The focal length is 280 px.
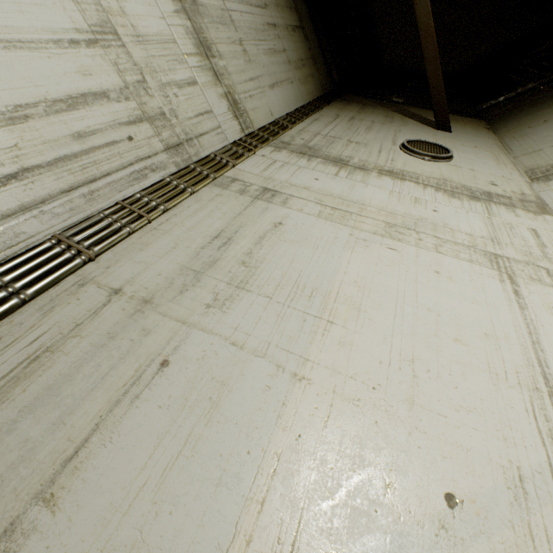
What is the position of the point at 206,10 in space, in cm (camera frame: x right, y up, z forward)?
(-95, 360, 375)

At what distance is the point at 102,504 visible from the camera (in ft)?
3.29

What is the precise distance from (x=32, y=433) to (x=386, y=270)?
2.25m

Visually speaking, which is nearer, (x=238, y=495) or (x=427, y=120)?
(x=238, y=495)

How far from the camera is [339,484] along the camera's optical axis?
1.12 meters

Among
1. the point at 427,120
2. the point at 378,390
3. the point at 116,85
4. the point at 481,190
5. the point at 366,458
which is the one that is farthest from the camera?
the point at 427,120

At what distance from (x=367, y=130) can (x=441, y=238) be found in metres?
3.52

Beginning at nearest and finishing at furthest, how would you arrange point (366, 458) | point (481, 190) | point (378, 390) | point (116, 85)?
1. point (366, 458)
2. point (378, 390)
3. point (116, 85)
4. point (481, 190)

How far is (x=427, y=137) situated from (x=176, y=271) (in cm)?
556

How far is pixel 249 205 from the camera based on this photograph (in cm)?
270

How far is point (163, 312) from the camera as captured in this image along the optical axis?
1.66 metres

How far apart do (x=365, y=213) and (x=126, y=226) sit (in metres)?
2.19

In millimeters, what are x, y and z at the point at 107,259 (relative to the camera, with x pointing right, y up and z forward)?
(-1183, 118, 1937)

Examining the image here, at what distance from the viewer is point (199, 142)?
328 cm

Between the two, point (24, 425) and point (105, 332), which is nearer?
point (24, 425)

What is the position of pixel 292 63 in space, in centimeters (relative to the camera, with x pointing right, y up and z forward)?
(34, 450, 584)

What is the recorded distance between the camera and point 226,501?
3.43 feet

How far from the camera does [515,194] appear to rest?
362 centimetres

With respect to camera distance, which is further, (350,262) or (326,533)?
(350,262)

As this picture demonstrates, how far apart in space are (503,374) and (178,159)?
10.8ft

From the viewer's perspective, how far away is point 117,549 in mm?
925

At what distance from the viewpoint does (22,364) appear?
134 centimetres

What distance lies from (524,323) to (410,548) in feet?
5.42
